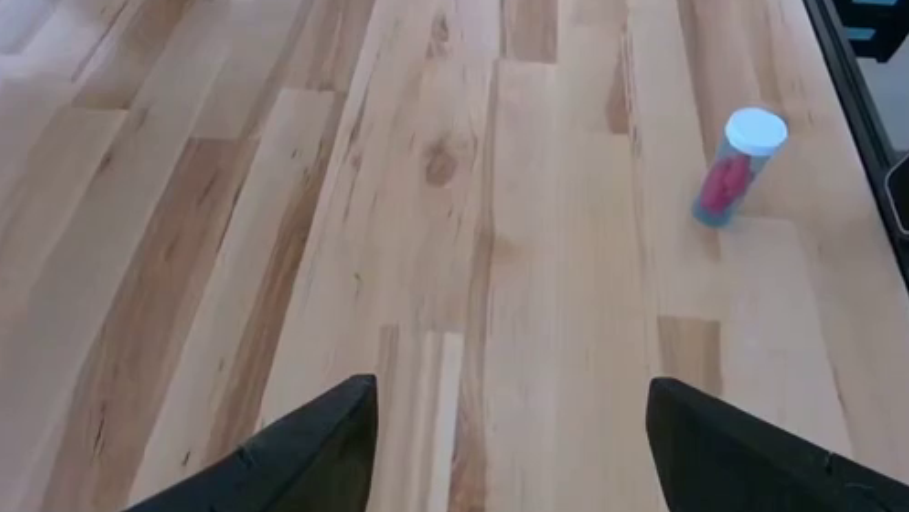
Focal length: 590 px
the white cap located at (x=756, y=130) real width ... 2.5 centimetres
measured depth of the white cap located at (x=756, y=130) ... 27.8 centimetres
